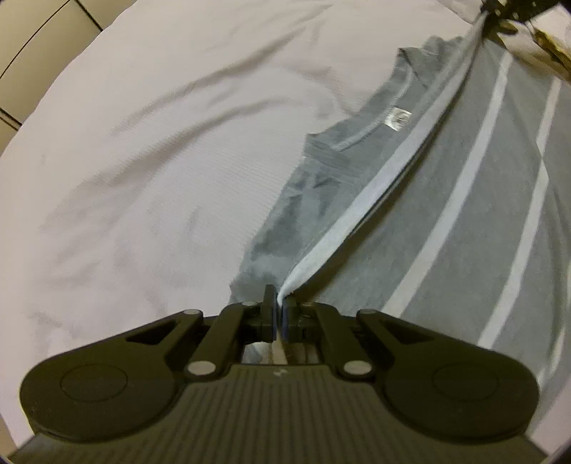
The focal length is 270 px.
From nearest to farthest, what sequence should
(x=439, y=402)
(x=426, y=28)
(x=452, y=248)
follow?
(x=439, y=402) → (x=452, y=248) → (x=426, y=28)

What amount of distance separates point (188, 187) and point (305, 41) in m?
0.223

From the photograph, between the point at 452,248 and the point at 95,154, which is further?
the point at 95,154

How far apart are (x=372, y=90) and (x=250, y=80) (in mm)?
126

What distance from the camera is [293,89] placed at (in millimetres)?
241

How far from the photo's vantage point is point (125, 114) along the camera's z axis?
0.259 m

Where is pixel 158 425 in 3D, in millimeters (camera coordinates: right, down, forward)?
(-26, 39, 40)

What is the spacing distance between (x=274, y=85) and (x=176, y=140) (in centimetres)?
11.4

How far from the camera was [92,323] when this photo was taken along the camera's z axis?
7.74 inches

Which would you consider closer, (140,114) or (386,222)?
(386,222)

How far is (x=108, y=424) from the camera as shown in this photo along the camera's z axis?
3.5 cm

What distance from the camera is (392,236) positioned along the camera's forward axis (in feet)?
0.590

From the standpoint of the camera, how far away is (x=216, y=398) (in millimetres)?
50

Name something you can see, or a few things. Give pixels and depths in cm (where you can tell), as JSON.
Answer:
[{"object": "grey shirt", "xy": [461, 199], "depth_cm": 17.6}, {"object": "small label", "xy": [398, 117]}, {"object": "hem", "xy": [388, 165]}, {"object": "bed", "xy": [150, 149], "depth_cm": 23.5}]

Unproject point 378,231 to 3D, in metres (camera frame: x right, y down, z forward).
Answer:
(0.067, -0.002, 0.182)

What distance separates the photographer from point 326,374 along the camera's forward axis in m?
0.058

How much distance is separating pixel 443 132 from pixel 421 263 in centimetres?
12.5

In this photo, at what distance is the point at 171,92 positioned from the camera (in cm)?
25.7
